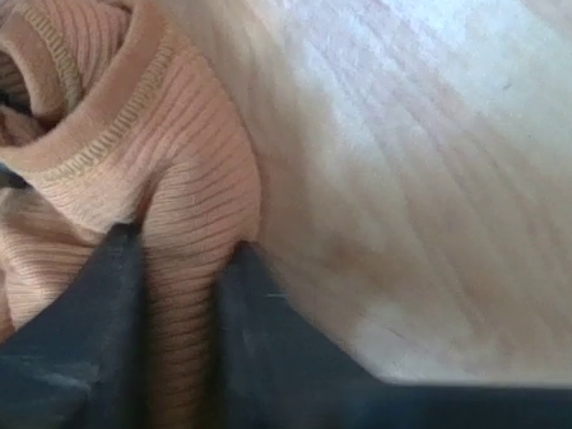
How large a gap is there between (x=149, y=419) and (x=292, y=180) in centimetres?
4.7

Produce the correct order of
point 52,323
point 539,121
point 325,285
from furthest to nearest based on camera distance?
point 325,285
point 539,121
point 52,323

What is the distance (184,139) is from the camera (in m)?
0.131

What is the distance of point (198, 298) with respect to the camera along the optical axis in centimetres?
13.0

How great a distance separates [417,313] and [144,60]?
0.061 m

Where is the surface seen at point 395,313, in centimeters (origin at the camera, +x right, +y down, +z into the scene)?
(1.8, 1.7, 14.3)

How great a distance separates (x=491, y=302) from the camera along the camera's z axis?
13.3 cm

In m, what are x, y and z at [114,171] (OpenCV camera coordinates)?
(-0.028, -0.007, 0.130)

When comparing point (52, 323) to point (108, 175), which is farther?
point (108, 175)

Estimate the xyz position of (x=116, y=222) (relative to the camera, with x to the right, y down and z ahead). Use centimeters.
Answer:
(-2.9, 0.1, 13.6)

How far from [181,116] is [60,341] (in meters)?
0.050

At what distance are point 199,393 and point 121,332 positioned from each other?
0.118ft

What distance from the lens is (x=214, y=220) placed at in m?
0.132

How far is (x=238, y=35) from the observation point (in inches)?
5.50

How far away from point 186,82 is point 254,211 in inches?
0.98

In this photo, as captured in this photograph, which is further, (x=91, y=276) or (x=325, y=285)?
(x=325, y=285)

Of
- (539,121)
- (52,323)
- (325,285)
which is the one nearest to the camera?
(52,323)

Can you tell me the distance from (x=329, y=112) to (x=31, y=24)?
0.052 m

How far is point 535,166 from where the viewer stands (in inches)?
4.84

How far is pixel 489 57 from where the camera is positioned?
12.1 cm

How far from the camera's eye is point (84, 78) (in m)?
0.132

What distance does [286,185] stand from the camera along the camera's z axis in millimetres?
145

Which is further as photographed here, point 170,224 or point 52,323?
point 170,224
